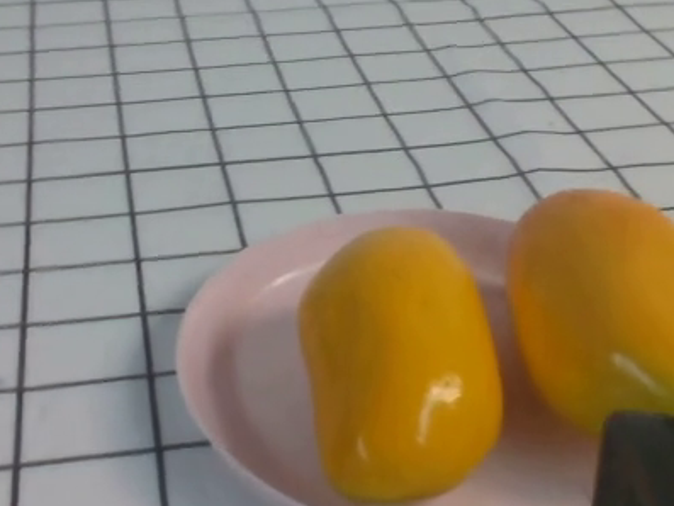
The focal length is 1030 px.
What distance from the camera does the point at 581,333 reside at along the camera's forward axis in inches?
13.41

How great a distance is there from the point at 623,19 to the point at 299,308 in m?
0.416

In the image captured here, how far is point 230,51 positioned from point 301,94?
0.077m

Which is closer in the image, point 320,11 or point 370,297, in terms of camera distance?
point 370,297

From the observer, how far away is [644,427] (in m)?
0.108

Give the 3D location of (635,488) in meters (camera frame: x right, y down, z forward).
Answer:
(0.028, 0.022, 0.097)

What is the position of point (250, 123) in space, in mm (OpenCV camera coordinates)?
(-48, -72, 570)

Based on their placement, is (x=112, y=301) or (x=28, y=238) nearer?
(x=112, y=301)

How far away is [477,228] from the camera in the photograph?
17.59 inches

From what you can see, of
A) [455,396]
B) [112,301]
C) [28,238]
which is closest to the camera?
[455,396]

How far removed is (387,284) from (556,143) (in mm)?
239

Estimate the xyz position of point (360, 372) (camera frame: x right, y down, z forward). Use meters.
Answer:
(0.007, 0.038, 0.322)

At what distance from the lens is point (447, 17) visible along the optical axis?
694mm

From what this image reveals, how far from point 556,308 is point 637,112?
260mm

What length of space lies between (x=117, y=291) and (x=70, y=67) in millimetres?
242

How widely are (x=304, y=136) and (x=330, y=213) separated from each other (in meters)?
0.079

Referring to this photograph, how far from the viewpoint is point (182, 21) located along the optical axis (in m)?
0.693

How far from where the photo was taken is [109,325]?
419 mm

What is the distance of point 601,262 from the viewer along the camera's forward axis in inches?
14.10

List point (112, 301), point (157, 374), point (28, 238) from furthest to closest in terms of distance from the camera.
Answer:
point (28, 238) → point (112, 301) → point (157, 374)

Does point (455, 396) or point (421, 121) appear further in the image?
point (421, 121)

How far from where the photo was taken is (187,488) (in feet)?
1.131

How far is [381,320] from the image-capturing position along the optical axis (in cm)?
33.2
